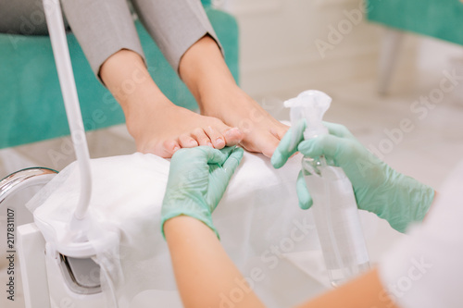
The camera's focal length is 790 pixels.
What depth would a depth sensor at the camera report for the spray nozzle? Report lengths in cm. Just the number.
87

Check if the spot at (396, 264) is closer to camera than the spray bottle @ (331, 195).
Yes

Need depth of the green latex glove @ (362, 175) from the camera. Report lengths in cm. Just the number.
90

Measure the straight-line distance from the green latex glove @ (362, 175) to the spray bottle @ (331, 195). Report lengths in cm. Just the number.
4

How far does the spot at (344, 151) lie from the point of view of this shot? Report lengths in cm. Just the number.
87

